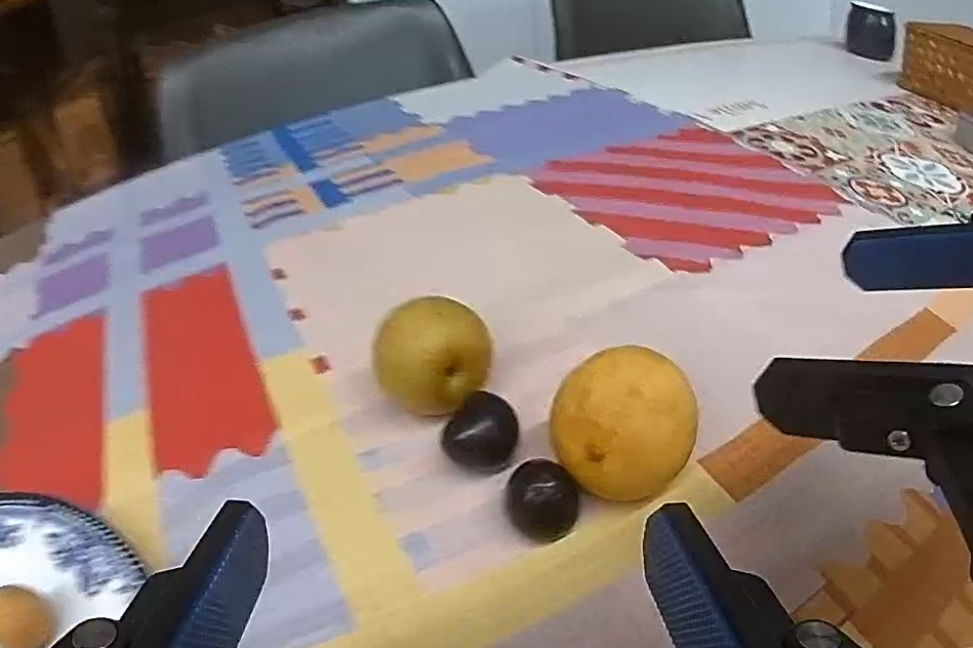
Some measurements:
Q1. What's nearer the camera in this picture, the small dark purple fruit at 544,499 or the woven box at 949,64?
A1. small dark purple fruit

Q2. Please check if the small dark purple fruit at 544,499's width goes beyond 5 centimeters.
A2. No.

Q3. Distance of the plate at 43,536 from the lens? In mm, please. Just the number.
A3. 207

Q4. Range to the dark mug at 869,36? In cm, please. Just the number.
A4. 72.3

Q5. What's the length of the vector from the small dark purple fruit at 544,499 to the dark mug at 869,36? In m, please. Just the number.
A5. 0.958

